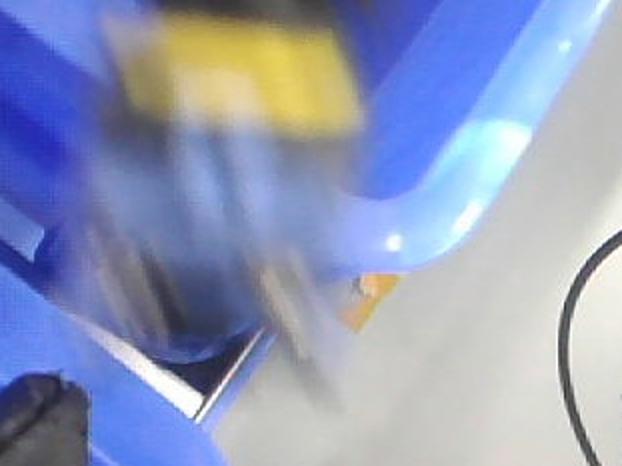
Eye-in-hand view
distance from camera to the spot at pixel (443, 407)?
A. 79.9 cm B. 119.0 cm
B
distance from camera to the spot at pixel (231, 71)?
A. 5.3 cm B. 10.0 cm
B
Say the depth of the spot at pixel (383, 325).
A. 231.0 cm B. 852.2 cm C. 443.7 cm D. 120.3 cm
D
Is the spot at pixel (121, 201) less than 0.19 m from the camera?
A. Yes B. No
A
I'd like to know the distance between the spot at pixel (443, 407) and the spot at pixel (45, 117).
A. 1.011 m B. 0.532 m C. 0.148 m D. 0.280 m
A
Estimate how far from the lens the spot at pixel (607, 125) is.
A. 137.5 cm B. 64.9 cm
A
